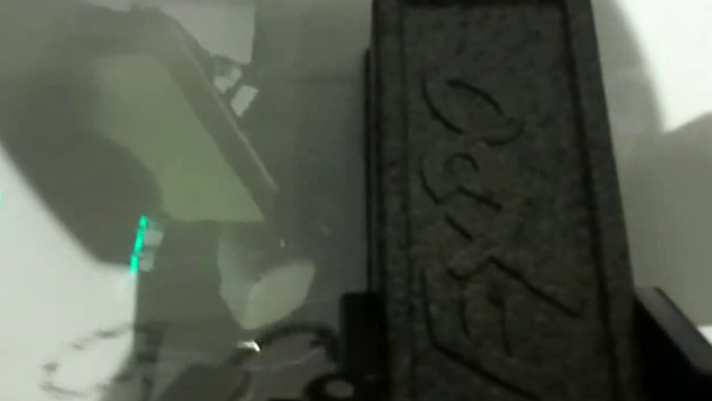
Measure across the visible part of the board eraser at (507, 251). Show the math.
Actual span ≈ 4.9 cm
Edge pixels: (369, 272), (623, 234)
Span in the image = sqrt((623 - 369)^2 + (272 - 234)^2) = 257 px
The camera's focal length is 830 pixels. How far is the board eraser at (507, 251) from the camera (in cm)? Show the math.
Depth = focal length * actual span / span in the image = 830 * 4.9 / 257 = 15.8 cm
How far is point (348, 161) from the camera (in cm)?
20.1
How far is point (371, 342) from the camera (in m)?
0.141
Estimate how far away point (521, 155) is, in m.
0.163
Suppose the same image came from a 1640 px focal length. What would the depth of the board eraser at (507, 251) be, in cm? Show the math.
Depth = focal length * actual span / span in the image = 1640 * 4.9 / 257 = 31.3 cm
